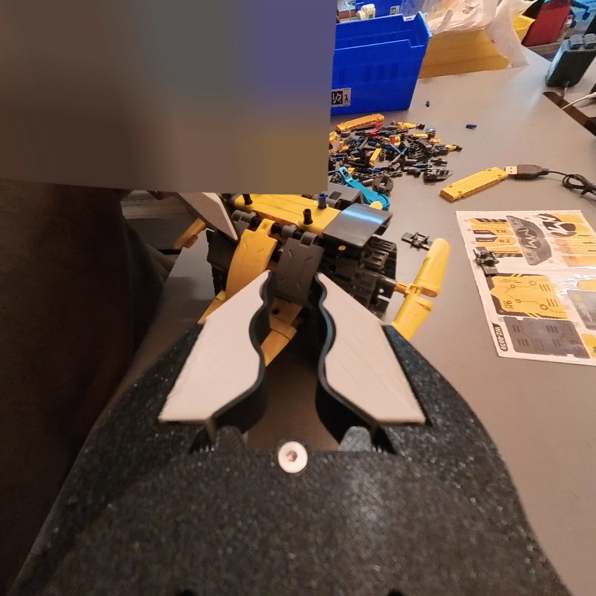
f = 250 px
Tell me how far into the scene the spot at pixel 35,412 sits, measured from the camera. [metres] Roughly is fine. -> 0.17
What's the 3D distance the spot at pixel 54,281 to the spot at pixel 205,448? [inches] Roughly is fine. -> 8
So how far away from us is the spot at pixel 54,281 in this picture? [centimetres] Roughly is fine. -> 19
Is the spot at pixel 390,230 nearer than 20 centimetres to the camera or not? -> No
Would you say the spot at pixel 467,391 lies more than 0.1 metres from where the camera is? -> Yes
